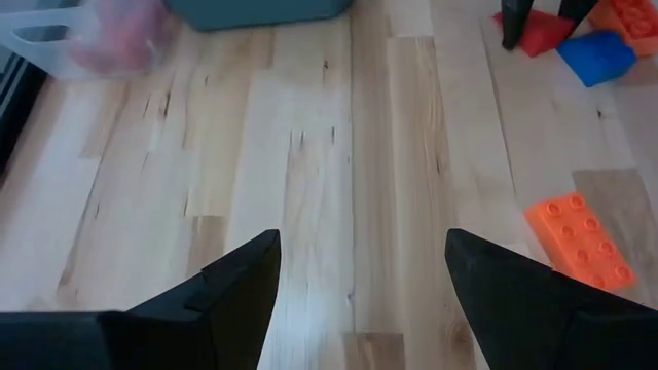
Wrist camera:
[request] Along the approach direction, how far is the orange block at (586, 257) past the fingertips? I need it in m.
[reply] 0.083
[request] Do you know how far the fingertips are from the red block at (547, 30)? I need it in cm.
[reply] 28.7
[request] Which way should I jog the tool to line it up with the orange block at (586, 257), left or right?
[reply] right
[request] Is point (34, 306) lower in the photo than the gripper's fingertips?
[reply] yes
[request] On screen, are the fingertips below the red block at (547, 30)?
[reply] yes
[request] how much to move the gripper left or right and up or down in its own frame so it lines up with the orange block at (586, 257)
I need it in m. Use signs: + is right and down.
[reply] [0.149, 0.056]
